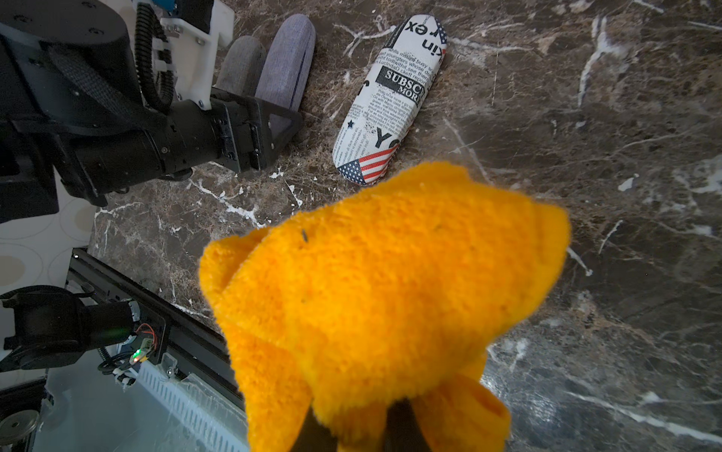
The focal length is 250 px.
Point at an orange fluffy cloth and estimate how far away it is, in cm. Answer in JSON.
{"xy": [362, 300], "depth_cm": 6.5}
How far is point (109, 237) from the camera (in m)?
0.522
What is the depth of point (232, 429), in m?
0.324
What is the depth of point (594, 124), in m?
0.202
